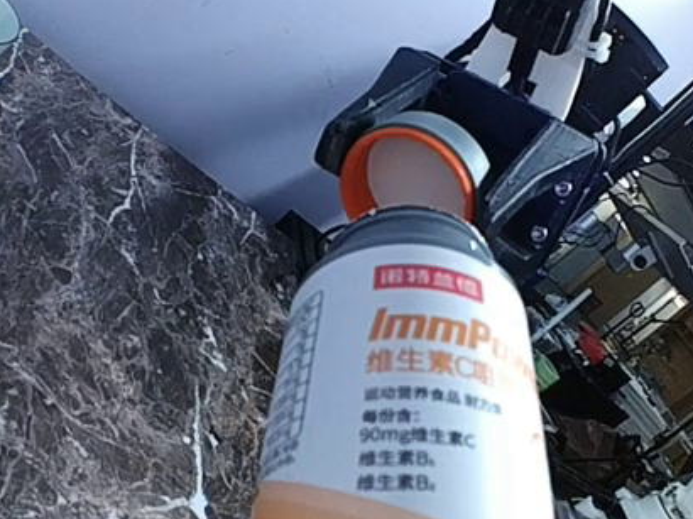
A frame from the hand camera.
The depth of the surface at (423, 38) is 66.9 centimeters.
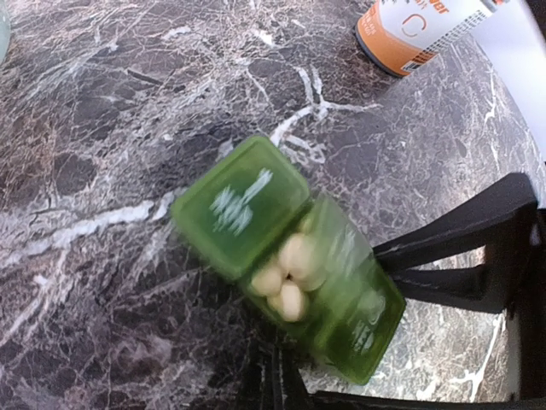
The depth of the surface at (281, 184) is 8.8 centimeters.
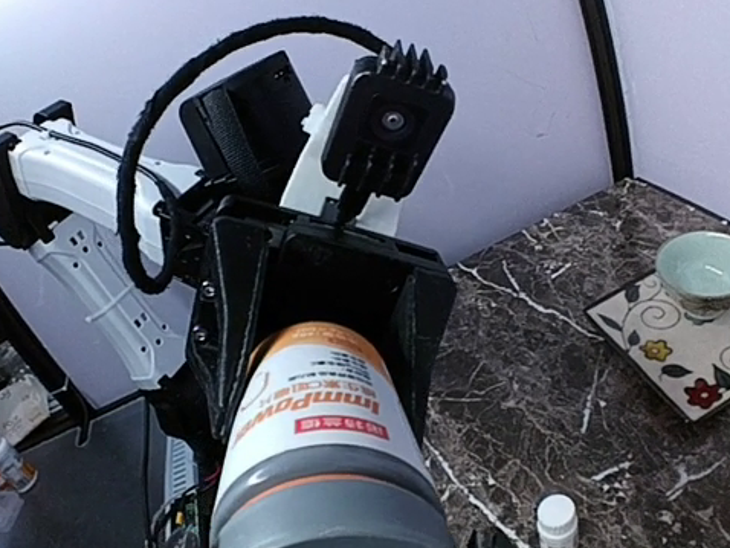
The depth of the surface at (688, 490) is 36.8 centimeters.
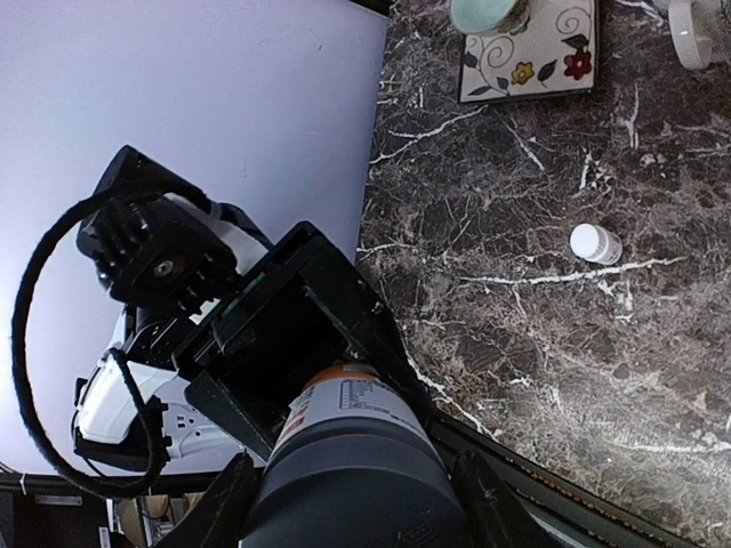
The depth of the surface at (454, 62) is 51.6 centimeters.
